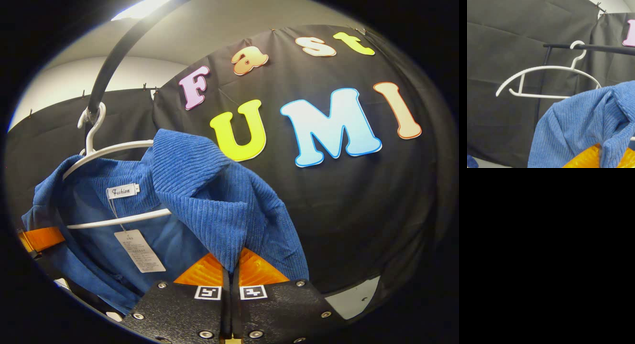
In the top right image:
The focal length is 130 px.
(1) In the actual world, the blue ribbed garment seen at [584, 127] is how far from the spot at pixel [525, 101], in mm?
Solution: about 848mm
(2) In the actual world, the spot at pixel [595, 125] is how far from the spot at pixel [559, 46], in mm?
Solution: about 366mm
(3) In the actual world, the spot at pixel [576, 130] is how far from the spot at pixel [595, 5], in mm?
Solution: about 1535mm
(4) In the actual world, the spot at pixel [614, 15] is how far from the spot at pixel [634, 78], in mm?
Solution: about 844mm
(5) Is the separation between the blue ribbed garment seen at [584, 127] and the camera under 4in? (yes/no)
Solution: no
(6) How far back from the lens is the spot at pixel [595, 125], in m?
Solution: about 0.140m
